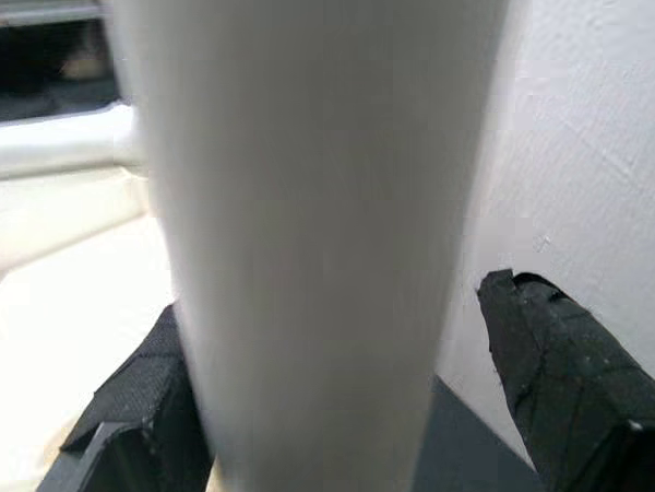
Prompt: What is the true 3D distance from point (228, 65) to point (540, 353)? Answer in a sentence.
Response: Measured point to point, point (228, 65) and point (540, 353) are 0.066 m apart.

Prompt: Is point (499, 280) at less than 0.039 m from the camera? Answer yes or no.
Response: No

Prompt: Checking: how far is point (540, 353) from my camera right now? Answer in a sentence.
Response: The distance from the camera to point (540, 353) is 0.075 m.

